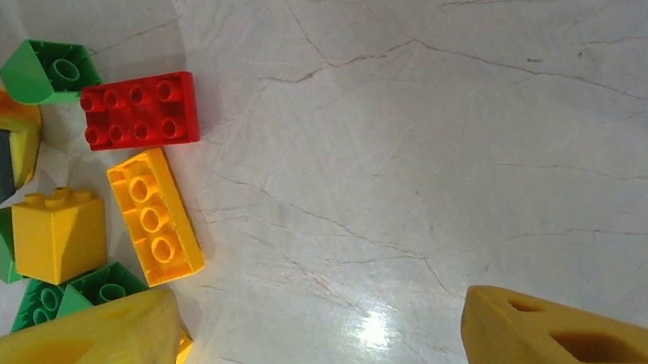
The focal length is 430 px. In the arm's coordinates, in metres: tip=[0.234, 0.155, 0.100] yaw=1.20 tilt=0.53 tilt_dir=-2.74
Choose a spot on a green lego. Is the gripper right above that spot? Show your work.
Green lego: at (45, 73)
Spot straight below the gripper: (402, 216)
Error right in the image ~ -0.164 m
Error up in the image ~ 0.063 m
Image right, in the arm's axes = (cos(yaw), sin(yaw)) = (cos(1.20), sin(1.20)) = (0.362, 0.932)
Image up, in the arm's axes = (-sin(yaw), cos(yaw)) = (-0.932, 0.362)
Move = error right * image right + error up * image up = -0.164 * (0.362, 0.932) + 0.063 * (-0.932, 0.362) = (-0.118, -0.130) m
Goal = tip + move = (0.234, 0.155) + (-0.118, -0.130) = (0.116, 0.025) m
Distance to move = sqrt((-0.118)**2 + (-0.130)**2) = 0.176 m
Lined up (within 0.02 m)? 0.176 >= 0.02, so no
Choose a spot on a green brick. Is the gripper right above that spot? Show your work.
Green brick: at (111, 282)
Spot straight below the gripper: (402, 216)
Error right in the image ~ -0.156 m
Error up in the image ~ -0.048 m
Image right, in the arm's axes = (cos(yaw), sin(yaw)) = (cos(1.20), sin(1.20)) = (0.362, 0.932)
Image up, in the arm's axes = (-sin(yaw), cos(yaw)) = (-0.932, 0.362)
Move = error right * image right + error up * image up = -0.156 * (0.362, 0.932) + (-0.048) * (-0.932, 0.362) = (-0.012, -0.163) m
Goal = tip + move = (0.234, 0.155) + (-0.012, -0.163) = (0.222, -0.008) m
Distance to move = sqrt((-0.012)**2 + (-0.163)**2) = 0.163 m
Lined up (within 0.02 m)? 0.163 >= 0.02, so no
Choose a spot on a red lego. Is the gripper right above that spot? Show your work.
Red lego: at (150, 111)
Spot straight below the gripper: (402, 216)
Error right in the image ~ -0.110 m
Error up in the image ~ 0.044 m
Image right, in the arm's axes = (cos(yaw), sin(yaw)) = (cos(1.20), sin(1.20)) = (0.362, 0.932)
Image up, in the arm's axes = (-sin(yaw), cos(yaw)) = (-0.932, 0.362)
Move = error right * image right + error up * image up = -0.110 * (0.362, 0.932) + 0.044 * (-0.932, 0.362) = (-0.081, -0.087) m
Goal = tip + move = (0.234, 0.155) + (-0.081, -0.087) = (0.153, 0.068) m
Distance to move = sqrt((-0.081)**2 + (-0.087)**2) = 0.119 m
Lined up (within 0.02 m)? 0.119 >= 0.02, so no
